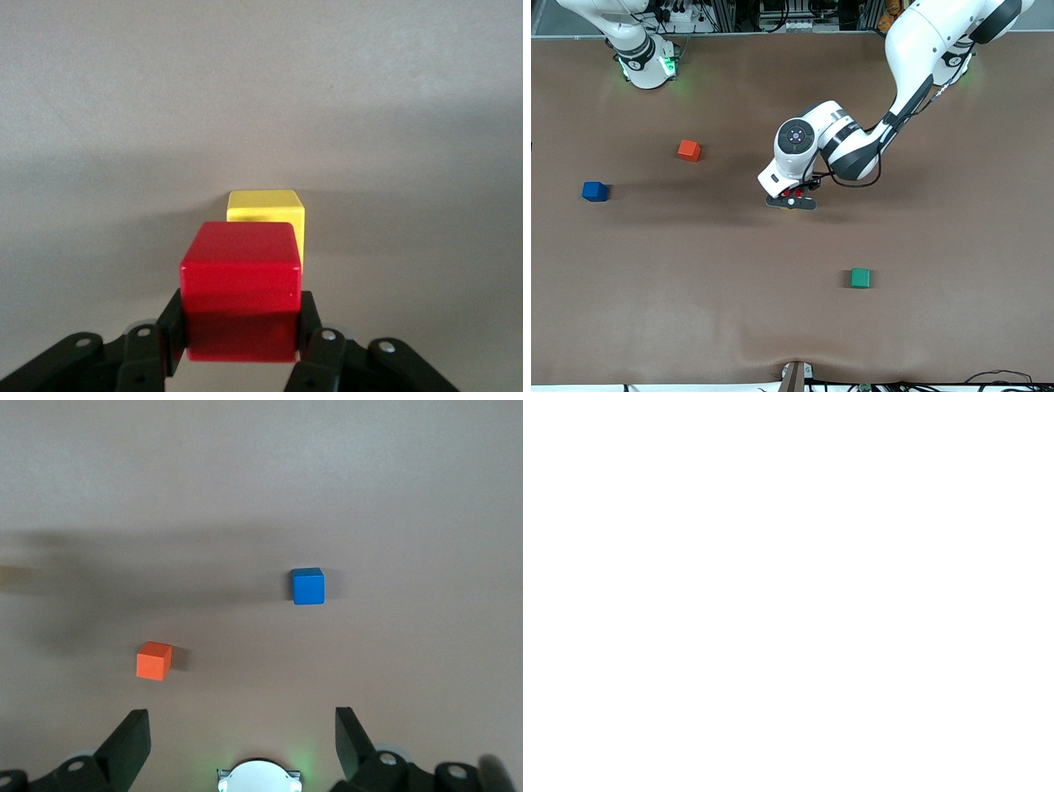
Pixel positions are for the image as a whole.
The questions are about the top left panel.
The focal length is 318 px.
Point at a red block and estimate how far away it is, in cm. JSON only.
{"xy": [238, 290], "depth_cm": 13.1}
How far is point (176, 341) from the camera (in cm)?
13.4
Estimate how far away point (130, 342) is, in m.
0.110
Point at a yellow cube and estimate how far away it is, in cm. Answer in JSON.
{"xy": [266, 215], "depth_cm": 20.8}
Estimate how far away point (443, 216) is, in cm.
26.4
